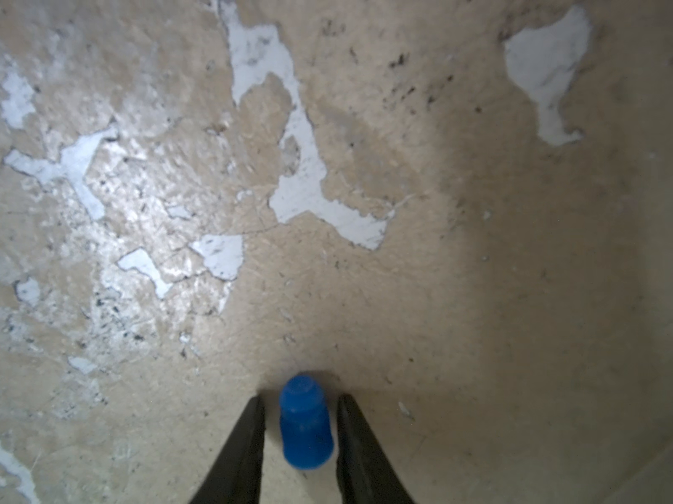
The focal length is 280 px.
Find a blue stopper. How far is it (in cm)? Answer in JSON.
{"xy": [306, 427], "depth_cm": 8.2}
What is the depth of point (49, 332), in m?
0.089
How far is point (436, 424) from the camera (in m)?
0.099
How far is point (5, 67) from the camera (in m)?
0.071
